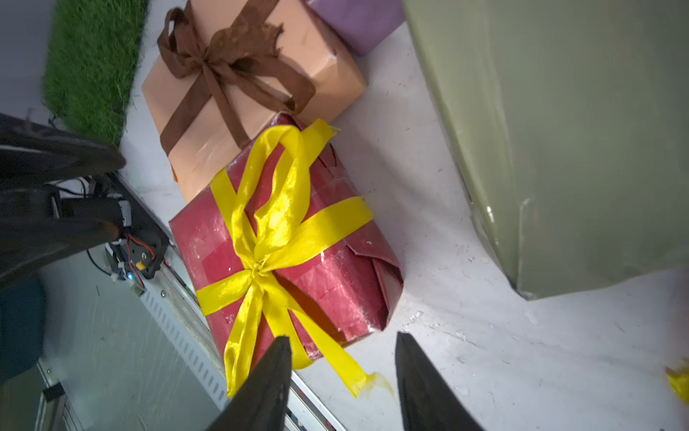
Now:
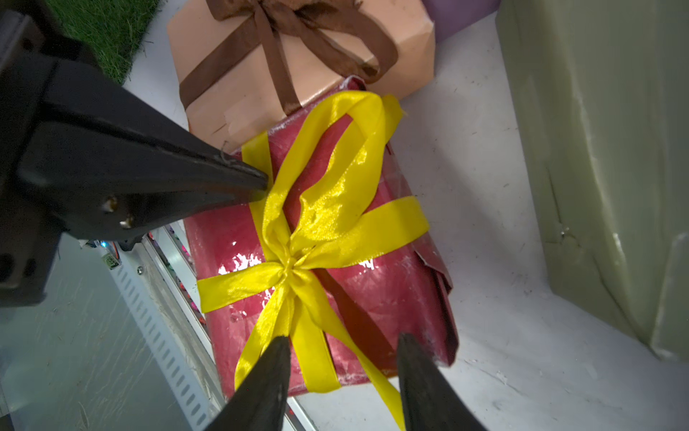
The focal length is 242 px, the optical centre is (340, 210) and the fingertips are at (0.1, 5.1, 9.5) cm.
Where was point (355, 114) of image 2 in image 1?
[285, 143]
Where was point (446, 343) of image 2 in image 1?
[380, 313]
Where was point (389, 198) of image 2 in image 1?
[323, 205]
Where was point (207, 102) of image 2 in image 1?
[182, 147]
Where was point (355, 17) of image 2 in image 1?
[274, 65]
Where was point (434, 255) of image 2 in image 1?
[369, 244]
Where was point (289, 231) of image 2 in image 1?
[253, 243]
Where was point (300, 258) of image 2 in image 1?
[261, 263]
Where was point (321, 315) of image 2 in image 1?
[285, 307]
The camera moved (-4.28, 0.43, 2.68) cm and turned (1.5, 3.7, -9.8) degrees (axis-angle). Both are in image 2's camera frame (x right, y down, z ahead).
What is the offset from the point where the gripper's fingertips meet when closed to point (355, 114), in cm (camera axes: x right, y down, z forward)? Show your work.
Same point in image 1: (285, 143)
Lens distortion: small
Without the rotation = (285, 143) rotated by (-1.5, -3.7, 9.8) degrees = (281, 139)
Disparity in x = 281 - 355 = -74 px
Pixels from centre = 281 - 340 = -59 px
Depth = (focal length * move right - pixels from centre * move ahead) / disparity = (242 * (-4.28) - (-59) * 2.68) / (-74) = (-1035.76 - (-158.12)) / (-74) = -877.64 / (-74) = 11.9 cm
Right of the camera ≈ 0.7 cm
Down from the camera ≈ -4.4 cm
Offset = (right, down, depth) - fingertips = (0.7, -4.4, 11.9) - (0.1, 5.1, 9.5) = (0.6, -9.5, 2.4) cm
Is that point where the fingertips would close? no
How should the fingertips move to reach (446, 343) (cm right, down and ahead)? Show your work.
Same point in image 1: (380, 313)
Lens distortion: small
Without the rotation = (380, 313) rotated by (-1.5, -3.7, 9.8) degrees = (346, 324)
Disparity in x = 346 - 446 = -100 px
Pixels from centre = 346 - 340 = 6 px
Depth = (focal length * move right - pixels from centre * move ahead) / disparity = (242 * (-4.28) - 6 * 2.68) / (-100) = (-1035.76 - 16.08) / (-100) = -1051.84 / (-100) = 10.5 cm
Right of the camera ≈ 4.7 cm
Down from the camera ≈ 5.3 cm
Offset = (right, down, depth) - fingertips = (4.7, 5.3, 10.5) - (0.1, 5.1, 9.5) = (4.6, 0.2, 1.0) cm
Is that point where the fingertips would close? maybe
